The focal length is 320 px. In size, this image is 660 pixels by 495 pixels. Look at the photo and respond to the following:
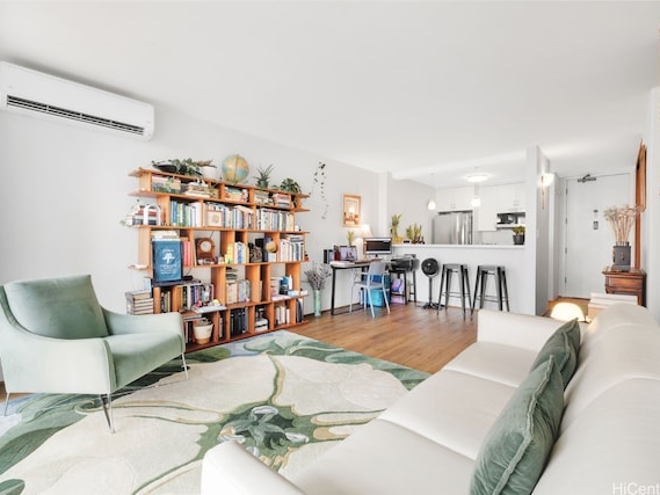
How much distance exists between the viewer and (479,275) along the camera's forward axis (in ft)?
17.0

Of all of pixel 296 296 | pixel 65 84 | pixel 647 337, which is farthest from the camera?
pixel 296 296

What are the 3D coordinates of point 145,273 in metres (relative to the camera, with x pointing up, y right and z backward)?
(-0.25, -1.83, -3.25)

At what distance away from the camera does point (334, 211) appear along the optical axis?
5296 mm

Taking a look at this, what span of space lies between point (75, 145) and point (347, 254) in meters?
3.59

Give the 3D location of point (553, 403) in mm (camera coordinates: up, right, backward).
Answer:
(-412, 590, -835)

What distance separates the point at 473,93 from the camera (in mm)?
2906

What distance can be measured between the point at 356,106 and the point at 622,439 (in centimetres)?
320

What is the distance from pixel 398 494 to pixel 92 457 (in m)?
1.68

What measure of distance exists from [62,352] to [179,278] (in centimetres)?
127

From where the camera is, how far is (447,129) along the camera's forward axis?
12.6ft

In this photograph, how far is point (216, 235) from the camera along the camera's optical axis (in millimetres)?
3781

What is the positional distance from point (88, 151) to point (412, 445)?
3.47 meters

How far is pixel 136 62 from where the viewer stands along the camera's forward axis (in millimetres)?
2501

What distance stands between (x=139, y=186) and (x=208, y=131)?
3.34 ft

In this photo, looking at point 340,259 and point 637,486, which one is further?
point 340,259

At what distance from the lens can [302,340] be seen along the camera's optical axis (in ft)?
11.7

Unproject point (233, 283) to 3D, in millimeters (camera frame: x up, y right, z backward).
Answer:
(-410, -1091, -3694)

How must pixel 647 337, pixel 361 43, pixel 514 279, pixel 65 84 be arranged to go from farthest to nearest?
pixel 514 279 > pixel 65 84 > pixel 361 43 > pixel 647 337

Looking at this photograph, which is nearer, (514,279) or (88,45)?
(88,45)

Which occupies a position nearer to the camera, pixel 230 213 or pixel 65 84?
pixel 65 84

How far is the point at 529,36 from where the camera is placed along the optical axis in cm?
210

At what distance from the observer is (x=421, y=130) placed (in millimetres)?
3897
